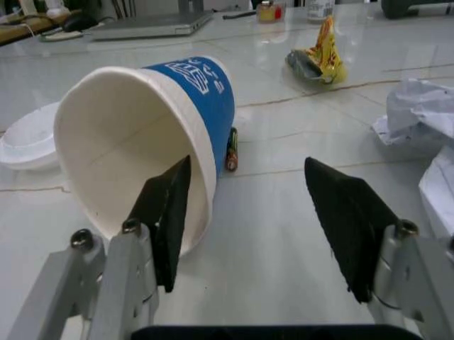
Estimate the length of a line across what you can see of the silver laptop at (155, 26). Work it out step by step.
Physical size ~ 29.3 cm
Edge pixels: (91, 32), (205, 22)
Size in the image = sqrt((205 - 91)**2 + (32 - 22)**2) = 114 px
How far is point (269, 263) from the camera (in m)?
0.13
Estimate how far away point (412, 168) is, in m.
0.17
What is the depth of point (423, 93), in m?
0.12
